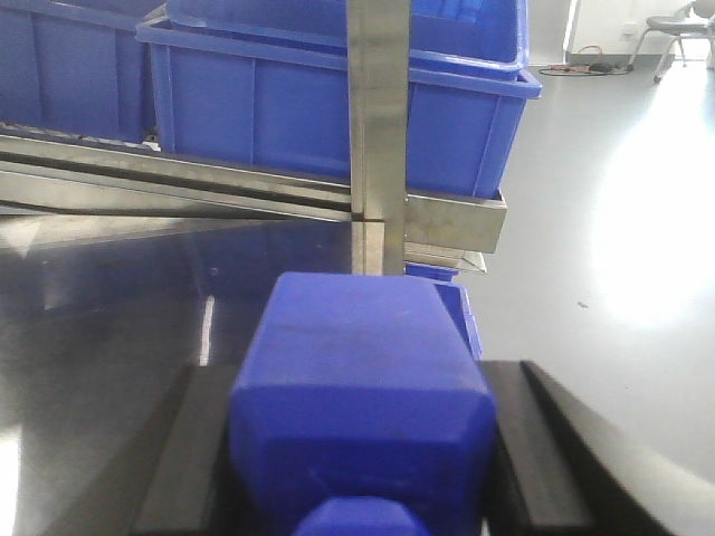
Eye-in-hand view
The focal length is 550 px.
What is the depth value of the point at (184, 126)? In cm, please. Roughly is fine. 69 centimetres
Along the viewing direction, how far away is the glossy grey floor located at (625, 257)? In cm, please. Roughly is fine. 197 centimetres
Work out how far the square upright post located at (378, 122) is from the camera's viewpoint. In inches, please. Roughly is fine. 24 inches
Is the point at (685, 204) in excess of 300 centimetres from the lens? nope
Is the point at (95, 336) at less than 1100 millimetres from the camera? yep
